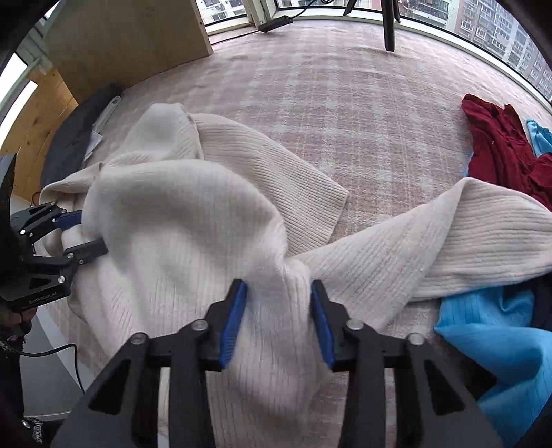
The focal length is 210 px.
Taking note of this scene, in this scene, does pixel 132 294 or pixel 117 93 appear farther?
pixel 117 93

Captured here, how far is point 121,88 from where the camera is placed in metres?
0.307

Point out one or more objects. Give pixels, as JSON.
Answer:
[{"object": "tripod leg", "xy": [390, 24]}]

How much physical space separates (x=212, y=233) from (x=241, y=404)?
0.110 metres

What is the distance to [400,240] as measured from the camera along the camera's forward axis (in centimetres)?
11.2

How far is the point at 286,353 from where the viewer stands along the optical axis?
0.097 m

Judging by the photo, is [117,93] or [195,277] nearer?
[195,277]

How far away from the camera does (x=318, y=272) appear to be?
116 mm

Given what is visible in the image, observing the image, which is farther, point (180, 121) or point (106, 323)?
point (180, 121)

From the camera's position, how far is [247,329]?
0.107m

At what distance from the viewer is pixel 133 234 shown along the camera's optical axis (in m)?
0.145

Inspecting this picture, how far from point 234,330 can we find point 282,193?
0.101 m

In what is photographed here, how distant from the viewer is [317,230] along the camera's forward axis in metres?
0.146

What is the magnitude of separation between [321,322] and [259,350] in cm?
4.1

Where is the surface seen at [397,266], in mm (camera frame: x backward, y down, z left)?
(-110, 22, -72)

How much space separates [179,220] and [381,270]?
5.23 inches

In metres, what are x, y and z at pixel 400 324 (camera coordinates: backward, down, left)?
(-0.116, 0.064, -0.084)

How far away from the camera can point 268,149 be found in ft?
0.542
